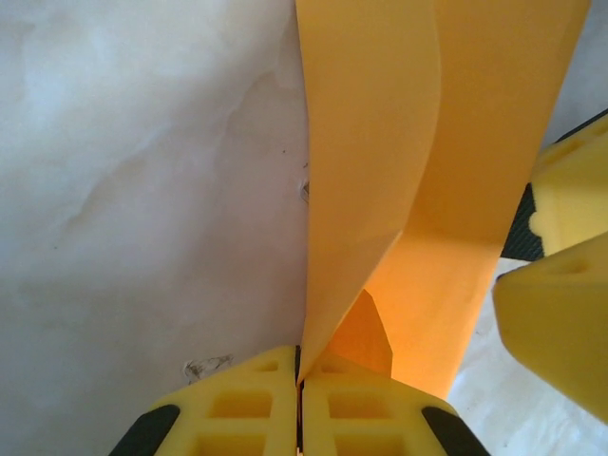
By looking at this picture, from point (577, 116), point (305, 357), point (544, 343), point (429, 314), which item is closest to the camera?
point (544, 343)

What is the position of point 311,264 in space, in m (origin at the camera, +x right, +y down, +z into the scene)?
(0.004, 0.009, 0.099)

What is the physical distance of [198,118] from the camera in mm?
85

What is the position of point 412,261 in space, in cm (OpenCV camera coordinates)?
(3.1, 0.8, 10.1)

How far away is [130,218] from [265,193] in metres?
0.032

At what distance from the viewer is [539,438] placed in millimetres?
154

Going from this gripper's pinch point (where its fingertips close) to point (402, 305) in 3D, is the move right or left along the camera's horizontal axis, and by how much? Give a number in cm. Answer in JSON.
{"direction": "right", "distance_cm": 2.8}

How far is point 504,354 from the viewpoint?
0.139 m

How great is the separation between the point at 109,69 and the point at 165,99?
0.012 meters

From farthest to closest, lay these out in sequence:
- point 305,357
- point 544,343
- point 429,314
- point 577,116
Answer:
point 577,116 > point 429,314 > point 305,357 > point 544,343

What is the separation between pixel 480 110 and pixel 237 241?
70mm

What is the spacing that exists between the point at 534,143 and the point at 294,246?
69 millimetres

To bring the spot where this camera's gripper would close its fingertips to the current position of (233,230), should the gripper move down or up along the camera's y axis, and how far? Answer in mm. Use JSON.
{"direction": "up", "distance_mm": 34}

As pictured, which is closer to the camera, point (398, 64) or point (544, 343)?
point (544, 343)

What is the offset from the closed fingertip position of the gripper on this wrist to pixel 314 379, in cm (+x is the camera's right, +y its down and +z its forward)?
(0.3, -0.5, -2.0)

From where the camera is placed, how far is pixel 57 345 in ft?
0.257

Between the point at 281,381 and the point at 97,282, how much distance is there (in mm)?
45

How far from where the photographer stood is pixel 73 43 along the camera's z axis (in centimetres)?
7.4

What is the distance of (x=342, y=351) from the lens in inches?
3.74

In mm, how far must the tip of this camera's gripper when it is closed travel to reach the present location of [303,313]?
14

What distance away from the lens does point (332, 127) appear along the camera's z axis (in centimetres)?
9.2

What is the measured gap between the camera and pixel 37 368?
0.077m

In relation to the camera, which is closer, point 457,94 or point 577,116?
point 457,94

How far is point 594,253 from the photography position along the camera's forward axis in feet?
0.185

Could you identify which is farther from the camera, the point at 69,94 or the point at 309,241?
the point at 309,241

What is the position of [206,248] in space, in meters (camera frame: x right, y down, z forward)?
(-0.022, 0.004, 0.089)
